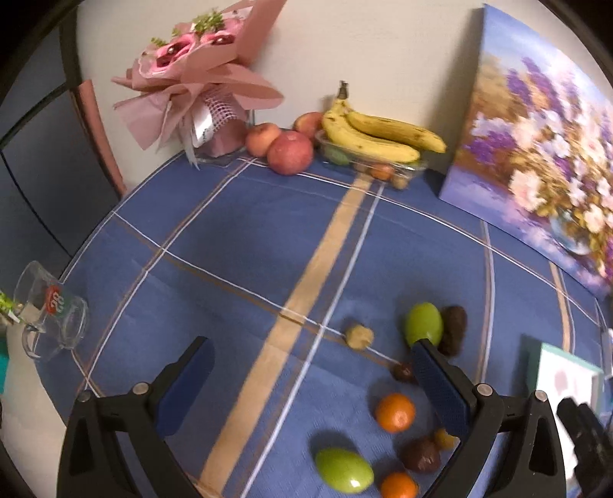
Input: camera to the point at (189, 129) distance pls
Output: 284 millimetres.
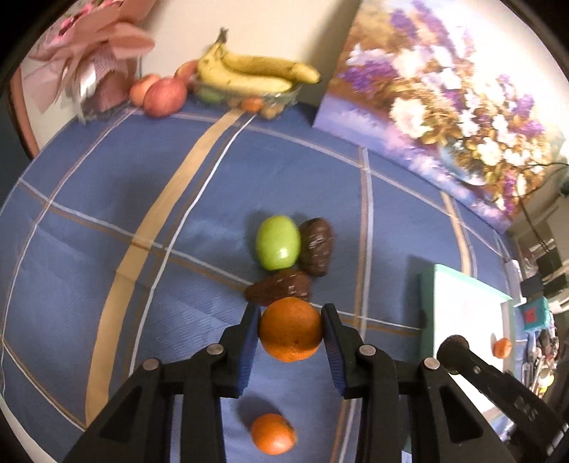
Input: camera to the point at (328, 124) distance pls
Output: 328 millimetres.
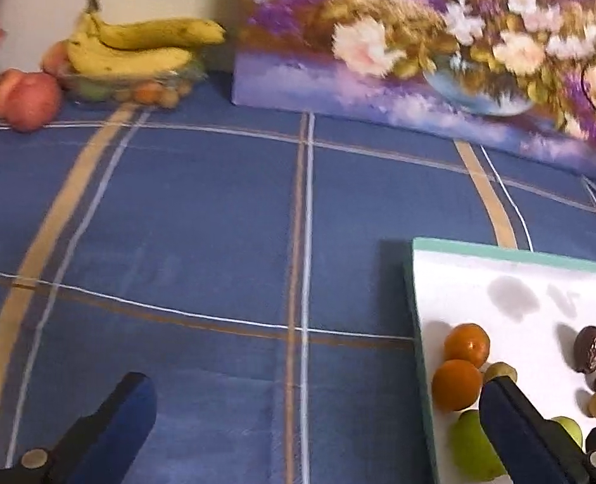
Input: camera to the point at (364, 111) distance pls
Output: 469 millimetres.
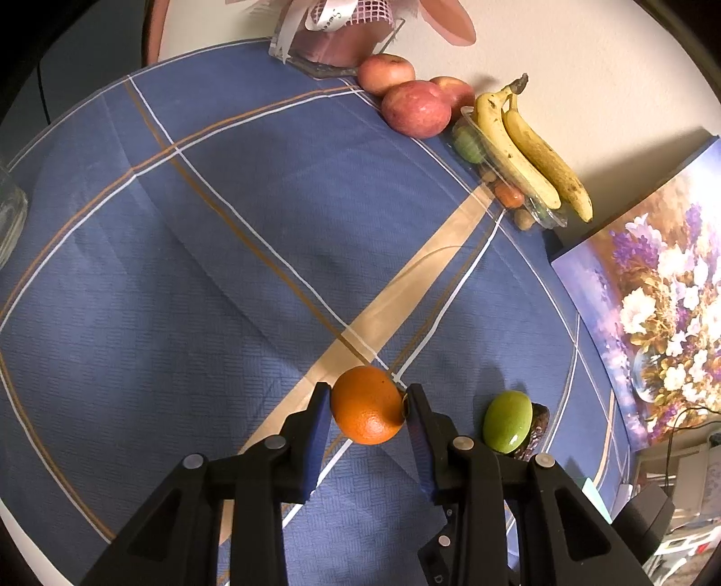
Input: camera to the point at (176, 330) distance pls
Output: 127 millimetres.
